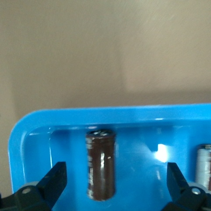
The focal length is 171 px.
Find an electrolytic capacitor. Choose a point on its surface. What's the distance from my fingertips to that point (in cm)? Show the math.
Where the fingertips would meet: at (116, 171), depth ~ 16.4 cm
Electrolytic capacitor: at (100, 163), depth ~ 14.5 cm
Ahead = object depth - fingertip depth = 14.5 - 16.4 = -1.9 cm
Right of the fingertips ~ -1.2 cm
Down from the fingertips ~ -1.4 cm
Distance = sqrt(ahead**2 + right**2 + down**2) = sqrt((-1.9)**2 + (-1.2)**2 + (-1.4)**2) = 2.6 cm
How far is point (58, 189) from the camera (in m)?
0.135
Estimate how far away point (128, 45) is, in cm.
16.9
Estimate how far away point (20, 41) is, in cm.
16.8
